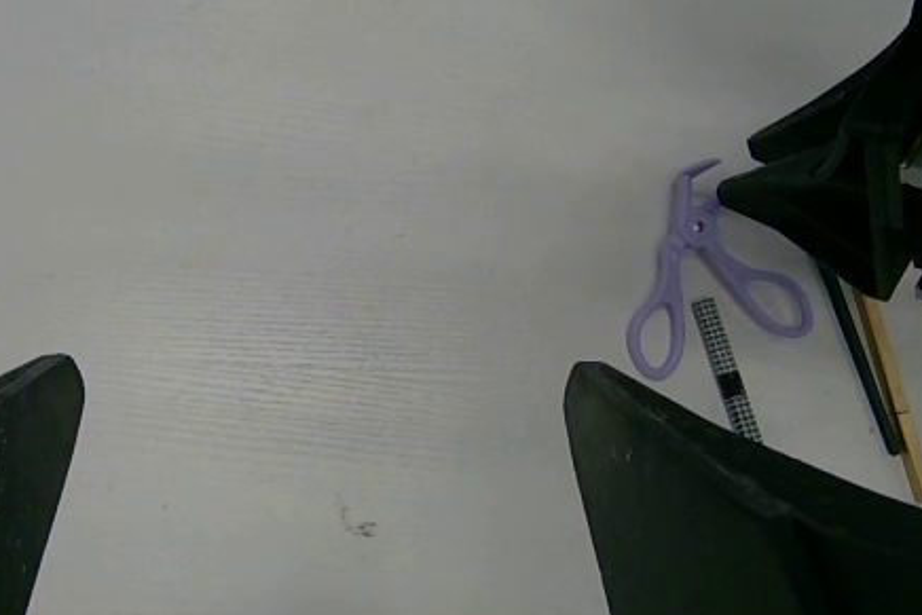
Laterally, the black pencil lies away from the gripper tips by 245 millimetres right.
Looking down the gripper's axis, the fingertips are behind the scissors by 183 millimetres.
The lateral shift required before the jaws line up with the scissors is 164 millimetres right.
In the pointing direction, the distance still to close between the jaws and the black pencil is 105 millimetres.
